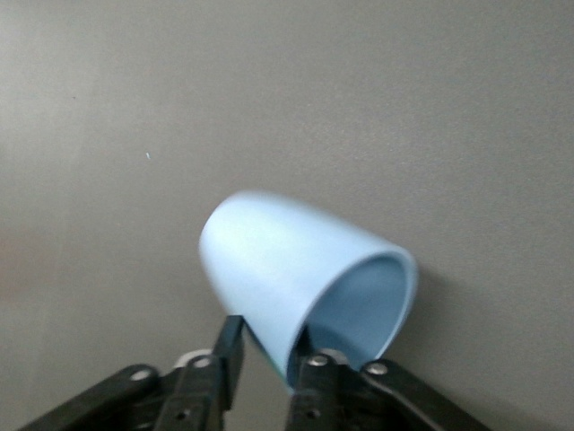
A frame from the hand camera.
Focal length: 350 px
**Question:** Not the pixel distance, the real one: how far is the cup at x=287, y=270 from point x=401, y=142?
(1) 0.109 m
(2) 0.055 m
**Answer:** 1

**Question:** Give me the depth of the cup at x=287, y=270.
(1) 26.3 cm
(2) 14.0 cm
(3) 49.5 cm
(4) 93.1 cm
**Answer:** 2

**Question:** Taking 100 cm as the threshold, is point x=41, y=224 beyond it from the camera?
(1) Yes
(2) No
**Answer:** 2

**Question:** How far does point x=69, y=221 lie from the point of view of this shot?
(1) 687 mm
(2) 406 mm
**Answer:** 2

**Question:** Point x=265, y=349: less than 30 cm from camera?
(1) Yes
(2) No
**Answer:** 1

